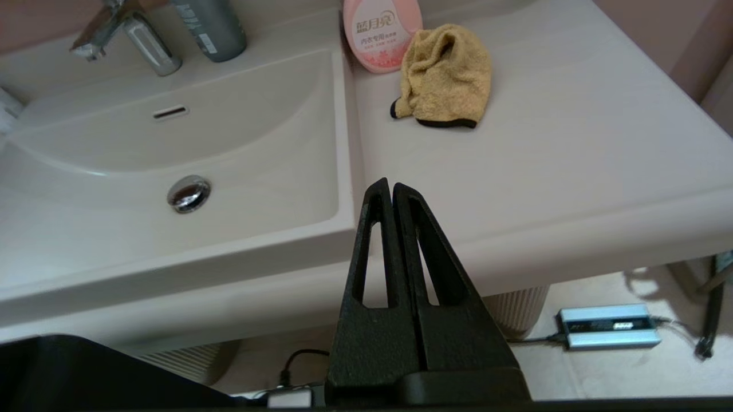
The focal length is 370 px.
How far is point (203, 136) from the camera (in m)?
0.623
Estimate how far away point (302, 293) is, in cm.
38.8
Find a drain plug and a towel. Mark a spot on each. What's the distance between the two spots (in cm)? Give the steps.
Drain plug: pixel (189, 192), depth ≈ 59.1 cm
Towel: pixel (446, 60), depth ≈ 46.1 cm
Offset in the image plane ≈ 41.7 cm
Depth offset = 59.1 - 46.1 = 13.0 cm
Straight-line distance = √(offset in the image plane² + depth offset²) = √(41.7² + 13.0²) = 43.7 cm
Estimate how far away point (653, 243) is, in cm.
34.2
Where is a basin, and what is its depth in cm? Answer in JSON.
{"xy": [243, 123], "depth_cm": 61.1}
